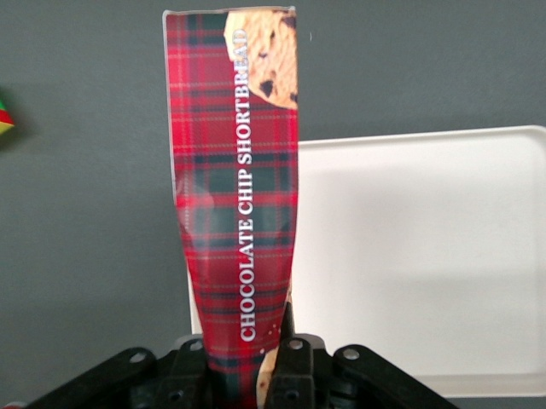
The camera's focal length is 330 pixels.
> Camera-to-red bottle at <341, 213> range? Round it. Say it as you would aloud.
Red bottle not visible.
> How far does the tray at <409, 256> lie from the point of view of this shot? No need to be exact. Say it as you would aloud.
Three hundred forty-five millimetres.
